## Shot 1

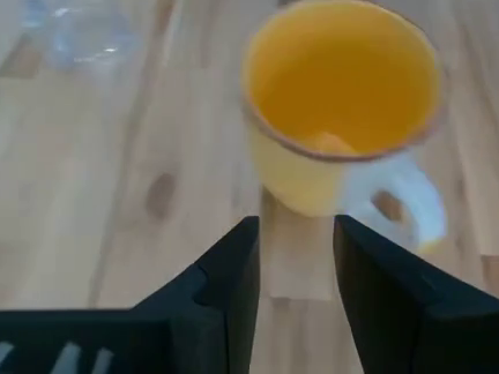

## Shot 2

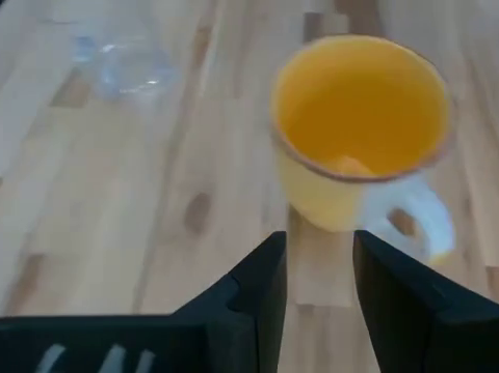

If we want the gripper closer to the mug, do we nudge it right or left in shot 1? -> Right.
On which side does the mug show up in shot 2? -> Right.
